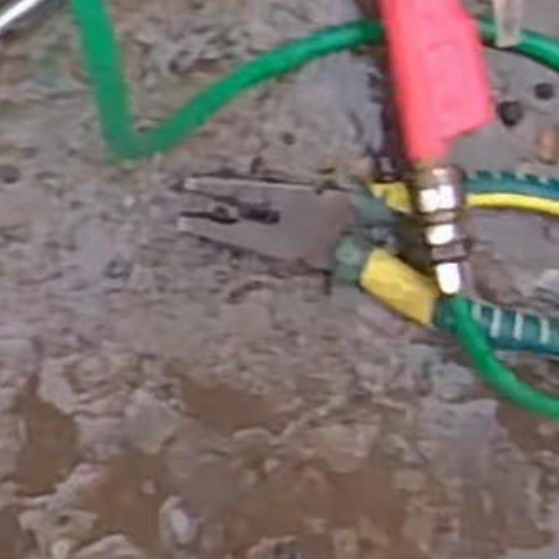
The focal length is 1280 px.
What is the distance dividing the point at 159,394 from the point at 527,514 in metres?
0.164

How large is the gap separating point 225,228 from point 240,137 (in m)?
0.037

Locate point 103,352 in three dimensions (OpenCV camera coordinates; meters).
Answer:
(-0.069, 0.028, 0.517)

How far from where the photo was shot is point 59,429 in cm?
52.2

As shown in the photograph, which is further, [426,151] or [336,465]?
[336,465]

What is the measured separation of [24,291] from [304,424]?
12.3 centimetres

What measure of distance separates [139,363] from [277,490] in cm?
7.8

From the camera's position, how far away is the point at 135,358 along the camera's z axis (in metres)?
0.519

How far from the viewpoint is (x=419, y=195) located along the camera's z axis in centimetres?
49.1

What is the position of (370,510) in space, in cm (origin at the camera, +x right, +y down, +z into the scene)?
(3.8, 9.6, 53.9)

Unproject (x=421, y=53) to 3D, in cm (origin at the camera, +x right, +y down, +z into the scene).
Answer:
(5.4, -8.6, 47.8)

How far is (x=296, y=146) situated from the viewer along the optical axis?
1.697 feet

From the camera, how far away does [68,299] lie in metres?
0.514

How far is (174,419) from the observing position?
0.524 m

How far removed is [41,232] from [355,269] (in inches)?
4.87

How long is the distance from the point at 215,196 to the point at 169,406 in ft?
0.286

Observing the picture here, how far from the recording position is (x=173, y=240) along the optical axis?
512 millimetres

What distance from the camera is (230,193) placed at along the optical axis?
50.4 cm

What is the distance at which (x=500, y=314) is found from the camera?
1.706ft
